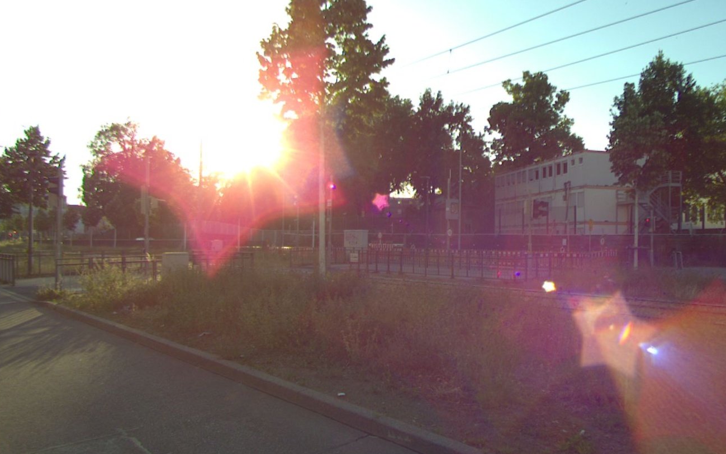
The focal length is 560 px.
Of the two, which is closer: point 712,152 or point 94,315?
point 94,315

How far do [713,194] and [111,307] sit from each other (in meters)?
59.8

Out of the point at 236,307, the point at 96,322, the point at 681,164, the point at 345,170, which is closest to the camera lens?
the point at 236,307

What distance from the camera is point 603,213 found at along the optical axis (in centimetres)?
4279

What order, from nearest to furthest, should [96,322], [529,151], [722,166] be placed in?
[96,322], [722,166], [529,151]

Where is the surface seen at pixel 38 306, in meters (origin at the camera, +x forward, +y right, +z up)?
(12.87, -6.92, -1.67)

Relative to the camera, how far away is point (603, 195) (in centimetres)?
4281

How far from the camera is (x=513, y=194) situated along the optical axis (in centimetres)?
5497

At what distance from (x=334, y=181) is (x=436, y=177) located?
1023 inches

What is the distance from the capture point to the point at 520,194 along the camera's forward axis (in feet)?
176

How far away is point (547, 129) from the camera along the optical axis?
65103mm

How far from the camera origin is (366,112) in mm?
10161

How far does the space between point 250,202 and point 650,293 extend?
32.6 metres

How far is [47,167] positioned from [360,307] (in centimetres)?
2256

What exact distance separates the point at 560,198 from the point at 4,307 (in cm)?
4144

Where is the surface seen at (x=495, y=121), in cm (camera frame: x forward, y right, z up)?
(7025, 1711, 1313)

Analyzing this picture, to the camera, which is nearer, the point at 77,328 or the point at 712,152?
the point at 77,328

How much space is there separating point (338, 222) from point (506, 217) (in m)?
28.0

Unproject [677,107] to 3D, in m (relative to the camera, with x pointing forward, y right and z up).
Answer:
(46.98, 28.05, 10.40)

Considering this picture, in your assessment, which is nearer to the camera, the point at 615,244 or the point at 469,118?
the point at 615,244

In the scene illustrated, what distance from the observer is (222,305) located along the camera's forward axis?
833 cm

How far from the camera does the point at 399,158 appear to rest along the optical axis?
53837 millimetres

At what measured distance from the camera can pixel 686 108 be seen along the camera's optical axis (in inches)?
1861
